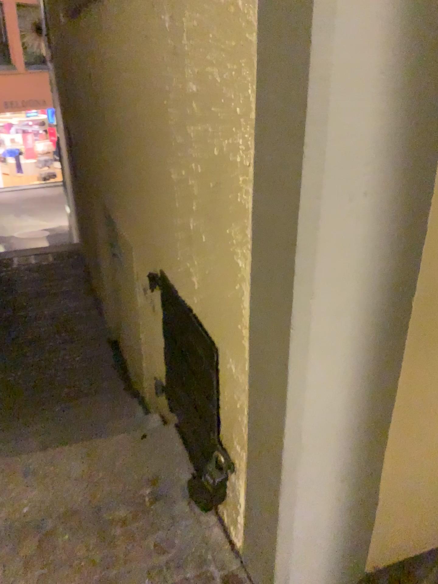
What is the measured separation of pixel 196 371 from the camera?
1.69 meters

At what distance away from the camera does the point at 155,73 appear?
1.60 meters

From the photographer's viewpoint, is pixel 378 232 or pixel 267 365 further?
pixel 267 365

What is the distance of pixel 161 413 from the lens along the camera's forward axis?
2.50m

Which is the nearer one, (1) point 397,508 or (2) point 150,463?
(1) point 397,508

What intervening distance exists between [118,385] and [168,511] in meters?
2.07

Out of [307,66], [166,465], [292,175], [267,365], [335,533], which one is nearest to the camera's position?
[307,66]

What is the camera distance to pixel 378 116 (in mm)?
803

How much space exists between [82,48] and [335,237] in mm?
3062

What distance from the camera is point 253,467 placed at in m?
1.21

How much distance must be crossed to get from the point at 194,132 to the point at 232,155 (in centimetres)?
26

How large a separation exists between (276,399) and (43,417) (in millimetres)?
2145

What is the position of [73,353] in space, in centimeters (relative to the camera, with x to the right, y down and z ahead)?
(-129, 61, 433)

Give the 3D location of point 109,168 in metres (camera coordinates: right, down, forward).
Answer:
(-0.63, -0.68, 2.82)

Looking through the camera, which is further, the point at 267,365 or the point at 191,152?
the point at 191,152

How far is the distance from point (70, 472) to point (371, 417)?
122 cm

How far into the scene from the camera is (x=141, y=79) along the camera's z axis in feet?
5.81

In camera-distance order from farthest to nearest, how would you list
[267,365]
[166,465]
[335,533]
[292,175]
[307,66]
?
[166,465], [335,533], [267,365], [292,175], [307,66]

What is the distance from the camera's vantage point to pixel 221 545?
1520mm

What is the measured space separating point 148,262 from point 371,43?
1628 millimetres

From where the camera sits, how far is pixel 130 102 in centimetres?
199

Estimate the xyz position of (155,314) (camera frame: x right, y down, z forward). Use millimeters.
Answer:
(-287, 133, 2215)

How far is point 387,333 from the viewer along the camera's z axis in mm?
1011
